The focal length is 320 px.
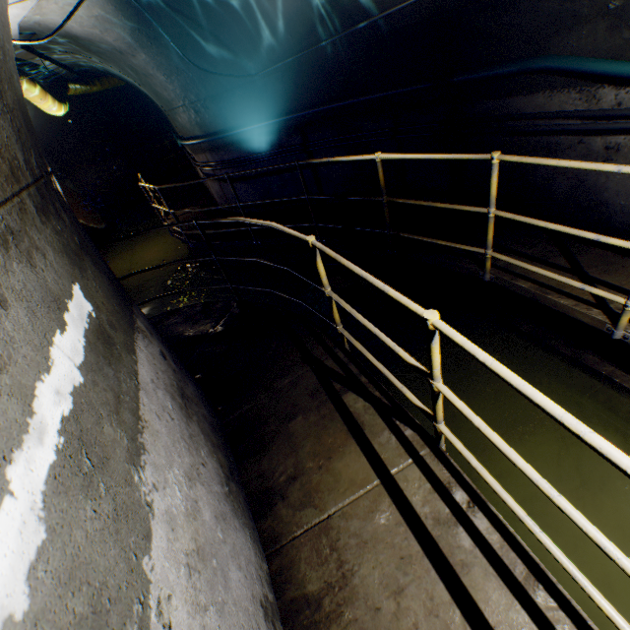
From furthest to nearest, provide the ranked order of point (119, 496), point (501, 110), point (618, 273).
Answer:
point (501, 110) > point (618, 273) > point (119, 496)

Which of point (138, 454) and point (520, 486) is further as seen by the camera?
point (520, 486)

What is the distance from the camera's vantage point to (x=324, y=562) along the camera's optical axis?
194 cm

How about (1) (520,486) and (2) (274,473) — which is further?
(1) (520,486)

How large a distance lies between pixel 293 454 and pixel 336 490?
45 centimetres

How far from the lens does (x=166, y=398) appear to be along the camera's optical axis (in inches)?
74.0

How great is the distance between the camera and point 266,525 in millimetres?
2186

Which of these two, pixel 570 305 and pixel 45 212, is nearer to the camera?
pixel 45 212

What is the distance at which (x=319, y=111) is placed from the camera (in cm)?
511

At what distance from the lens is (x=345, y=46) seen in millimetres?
4344

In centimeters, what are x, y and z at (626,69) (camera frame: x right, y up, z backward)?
(262, 206, -265)

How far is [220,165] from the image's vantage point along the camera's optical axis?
6.73 metres

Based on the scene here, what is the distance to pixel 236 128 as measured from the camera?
19.2 ft

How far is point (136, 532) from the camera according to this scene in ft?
3.29

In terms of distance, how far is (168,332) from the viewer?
4402mm

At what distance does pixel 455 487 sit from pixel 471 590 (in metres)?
0.51

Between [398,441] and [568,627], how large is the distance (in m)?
1.17

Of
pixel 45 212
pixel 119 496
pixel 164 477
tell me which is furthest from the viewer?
pixel 45 212

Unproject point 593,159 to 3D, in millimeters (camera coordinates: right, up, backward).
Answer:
(2921, 1628, -3309)

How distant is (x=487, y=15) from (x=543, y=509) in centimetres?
471

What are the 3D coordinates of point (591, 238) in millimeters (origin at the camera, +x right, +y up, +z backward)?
(2080, 575, -2373)

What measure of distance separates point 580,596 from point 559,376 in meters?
1.84

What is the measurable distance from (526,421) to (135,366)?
350cm
